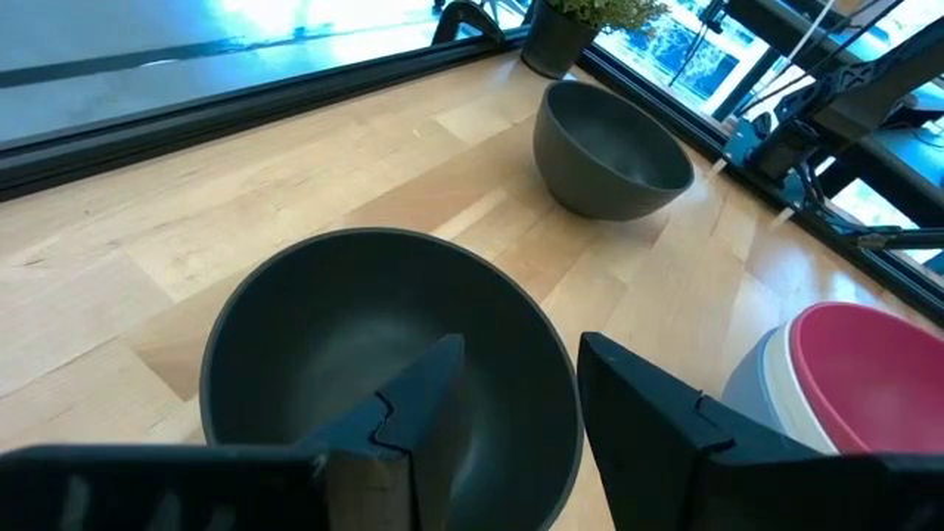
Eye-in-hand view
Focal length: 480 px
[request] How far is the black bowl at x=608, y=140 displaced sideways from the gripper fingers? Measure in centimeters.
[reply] 12.4 right
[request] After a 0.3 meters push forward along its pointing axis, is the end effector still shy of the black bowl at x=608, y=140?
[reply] yes
